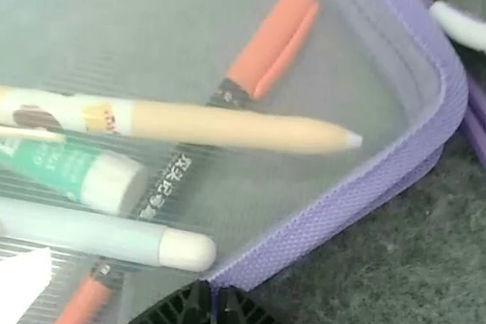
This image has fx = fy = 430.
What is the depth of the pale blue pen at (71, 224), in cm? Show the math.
Real size ≈ 1.2 cm
Opposite edges: (66, 250), (74, 210)
Size in pixels = √((74 - 66)² + (250 - 210)²) = 41 px
Depth = focal length · real size / size in pixels = 430 · 1.2 / 41 = 12.6 cm
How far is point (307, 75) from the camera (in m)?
0.142
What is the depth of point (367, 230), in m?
0.141
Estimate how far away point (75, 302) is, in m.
0.133
